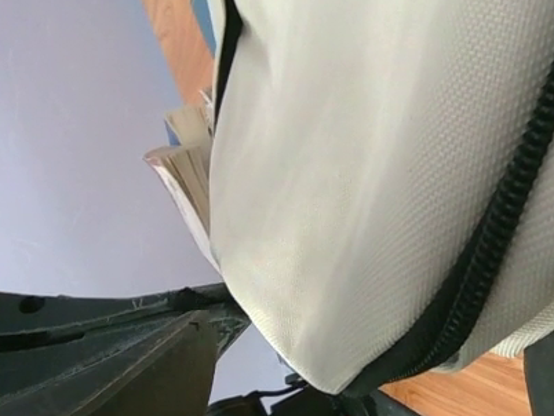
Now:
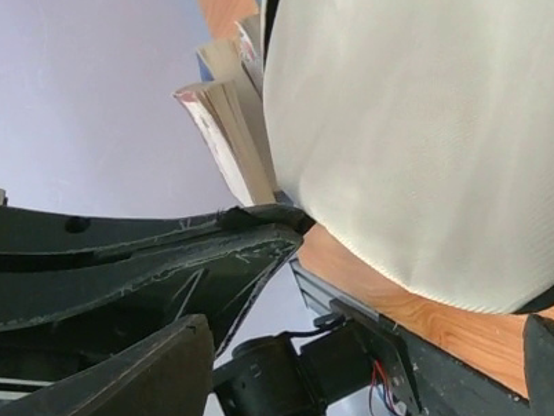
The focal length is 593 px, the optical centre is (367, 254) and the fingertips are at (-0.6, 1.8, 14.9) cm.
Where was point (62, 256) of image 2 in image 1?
[15, 337]
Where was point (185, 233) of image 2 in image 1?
[137, 313]
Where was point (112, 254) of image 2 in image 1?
[64, 334]
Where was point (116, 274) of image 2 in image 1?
[68, 354]
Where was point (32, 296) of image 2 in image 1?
out of view
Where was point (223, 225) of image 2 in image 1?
[174, 304]
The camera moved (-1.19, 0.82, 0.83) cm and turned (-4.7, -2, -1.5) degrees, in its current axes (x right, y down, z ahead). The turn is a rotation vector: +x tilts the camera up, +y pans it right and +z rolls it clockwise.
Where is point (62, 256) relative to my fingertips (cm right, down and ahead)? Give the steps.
Match in image 1: (15, 337)
Lens distortion: small
With the camera's turn undone = (15, 337) rotated by (4.7, 2, 1.5) degrees = (44, 278)
Disparity in y = 278 - 256 = 22 px
Pixels from centre = 278 - 254 = 24 px
Depth = (focal length * move down - pixels from centre * move ahead) / disparity = (593 * 0.82 - 24 * 0.83) / 22 = (486.26 - 19.92) / 22 = 466.34 / 22 = 21.2 cm
Right of the camera = (x - centre x) * depth / focal length = (62 - 367) * 21.2 / 593 = -10.9 cm
Down from the camera = (y - centre y) * depth / focal length = (256 - 254) * 21.2 / 593 = 0.1 cm
Offset = (right, down, depth) - fingertips = (-10.9, 0.1, 21.2) - (-0.6, 1.8, 14.9) = (-10.3, -1.7, 6.3) cm
Between the fingers? no
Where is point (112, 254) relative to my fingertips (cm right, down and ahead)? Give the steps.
Match in image 1: (64, 334)
Lens distortion: small
With the camera's turn undone = (64, 334) rotated by (4.7, 2, 1.5) degrees = (90, 276)
Disparity in x = 90 - 112 = -22 px
Pixels from centre = 90 - 367 = -277 px
Depth = (focal length * move right - pixels from centre * move ahead) / disparity = (593 * (-1.19) - (-277) * 0.83) / (-22) = (-705.67 - (-229.91)) / (-22) = -475.76 / (-22) = 21.6 cm
Right of the camera = (x - centre x) * depth / focal length = (112 - 367) * 21.6 / 593 = -9.3 cm
Down from the camera = (y - centre y) * depth / focal length = (254 - 254) * 21.6 / 593 = 0.0 cm
Offset = (right, down, depth) - fingertips = (-9.3, 0.0, 21.6) - (-0.6, 1.8, 14.9) = (-8.7, -1.8, 6.7) cm
Between the fingers? no
